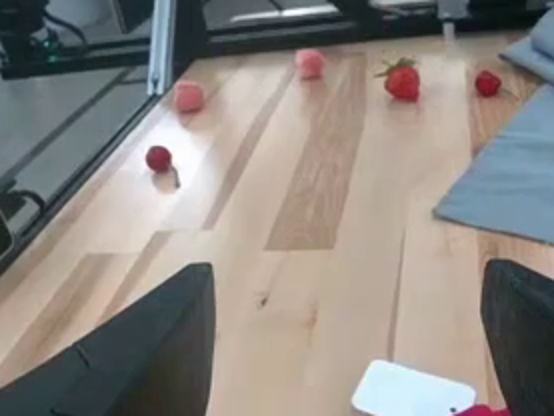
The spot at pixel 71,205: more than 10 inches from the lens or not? Yes.
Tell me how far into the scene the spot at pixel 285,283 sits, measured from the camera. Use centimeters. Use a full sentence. The camera is separated from the spot at pixel 285,283 by 39.0 centimeters.
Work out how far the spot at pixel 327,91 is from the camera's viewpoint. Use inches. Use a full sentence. The distance from the camera to the spot at pixel 327,91 is 25.1 inches.
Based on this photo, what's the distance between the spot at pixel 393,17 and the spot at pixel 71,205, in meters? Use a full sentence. The distance from the spot at pixel 393,17 to the spot at pixel 71,205 is 0.424 meters.
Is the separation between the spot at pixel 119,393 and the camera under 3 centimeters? No.
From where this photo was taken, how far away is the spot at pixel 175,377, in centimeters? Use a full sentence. Measured from the camera, the spot at pixel 175,377 is 8.1 centimeters away.
